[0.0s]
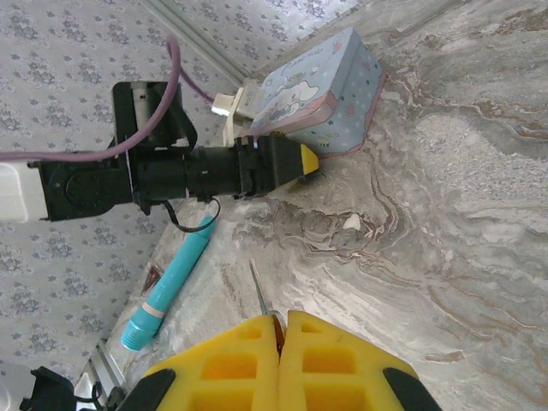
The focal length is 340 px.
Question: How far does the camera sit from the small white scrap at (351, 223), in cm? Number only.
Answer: 33.7

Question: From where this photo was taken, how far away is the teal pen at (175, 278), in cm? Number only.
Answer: 52.7

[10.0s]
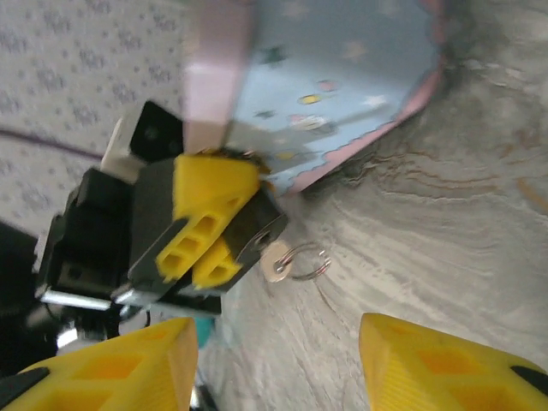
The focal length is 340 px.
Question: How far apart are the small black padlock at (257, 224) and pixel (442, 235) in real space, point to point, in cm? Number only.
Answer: 7.4

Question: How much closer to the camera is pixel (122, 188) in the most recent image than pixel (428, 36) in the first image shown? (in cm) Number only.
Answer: 21.4

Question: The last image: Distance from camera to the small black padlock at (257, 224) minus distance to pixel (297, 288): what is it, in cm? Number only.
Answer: -10.2

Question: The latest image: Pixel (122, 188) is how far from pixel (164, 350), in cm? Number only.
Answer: 13.0

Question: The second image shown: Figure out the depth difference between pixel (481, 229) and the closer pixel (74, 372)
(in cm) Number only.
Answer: 5.1

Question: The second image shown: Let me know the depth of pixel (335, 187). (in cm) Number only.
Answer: 20.7

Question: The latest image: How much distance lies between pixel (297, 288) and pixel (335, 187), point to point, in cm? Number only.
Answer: 8.4

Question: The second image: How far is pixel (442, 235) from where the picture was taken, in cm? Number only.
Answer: 13.0

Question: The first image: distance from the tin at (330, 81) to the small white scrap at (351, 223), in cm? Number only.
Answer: 15.1

